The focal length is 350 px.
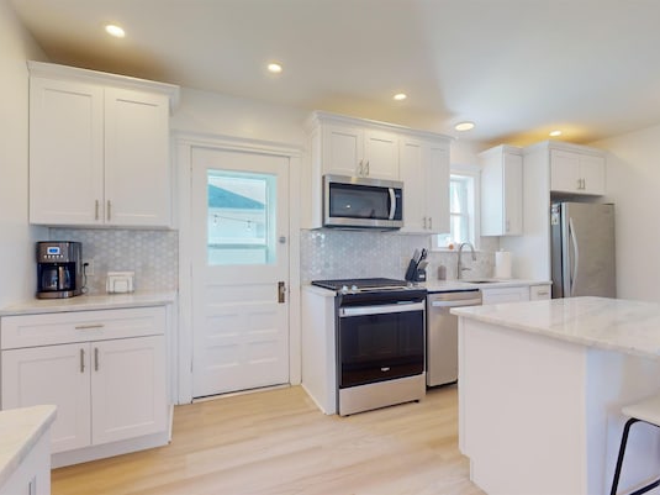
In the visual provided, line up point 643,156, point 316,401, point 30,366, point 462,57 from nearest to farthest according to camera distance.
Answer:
point 30,366
point 462,57
point 316,401
point 643,156

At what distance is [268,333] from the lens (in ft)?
10.3

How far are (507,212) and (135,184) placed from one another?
3635 mm

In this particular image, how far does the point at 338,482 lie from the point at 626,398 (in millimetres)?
1414

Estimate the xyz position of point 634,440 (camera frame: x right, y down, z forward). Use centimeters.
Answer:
(127, 80, 136)

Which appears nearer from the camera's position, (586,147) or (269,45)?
(269,45)

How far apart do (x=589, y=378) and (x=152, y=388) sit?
90.0 inches

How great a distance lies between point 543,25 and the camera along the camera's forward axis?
6.55 ft

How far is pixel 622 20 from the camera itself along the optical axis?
193 centimetres

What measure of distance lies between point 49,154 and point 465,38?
271 centimetres

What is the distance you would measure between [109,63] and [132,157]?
0.72m

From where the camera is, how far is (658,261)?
3.43 metres

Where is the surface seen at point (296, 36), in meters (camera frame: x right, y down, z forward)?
(-0.20, -1.33, 2.21)

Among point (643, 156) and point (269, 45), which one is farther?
point (643, 156)

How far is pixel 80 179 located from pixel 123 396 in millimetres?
1386

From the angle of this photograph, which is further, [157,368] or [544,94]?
[544,94]

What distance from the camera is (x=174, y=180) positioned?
2871 millimetres

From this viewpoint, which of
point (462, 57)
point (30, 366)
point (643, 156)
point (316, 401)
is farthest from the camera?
point (643, 156)

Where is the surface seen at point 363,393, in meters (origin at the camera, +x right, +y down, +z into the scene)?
(0.26, 1.11, 2.64)

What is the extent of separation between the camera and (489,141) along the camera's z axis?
4.12m

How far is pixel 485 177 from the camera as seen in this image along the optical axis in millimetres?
4059

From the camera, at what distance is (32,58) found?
2.30m

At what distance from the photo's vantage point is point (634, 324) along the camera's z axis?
1.36 meters
